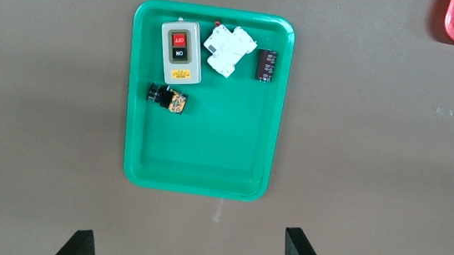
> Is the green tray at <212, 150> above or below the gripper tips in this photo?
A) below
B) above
B) above
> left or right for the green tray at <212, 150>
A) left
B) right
B) right
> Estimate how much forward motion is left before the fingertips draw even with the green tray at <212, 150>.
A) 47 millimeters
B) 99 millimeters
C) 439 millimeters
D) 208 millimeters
C) 439 millimeters
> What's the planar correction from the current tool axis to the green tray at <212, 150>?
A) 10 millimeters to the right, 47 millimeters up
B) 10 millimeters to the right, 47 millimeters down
B) 10 millimeters to the right, 47 millimeters down
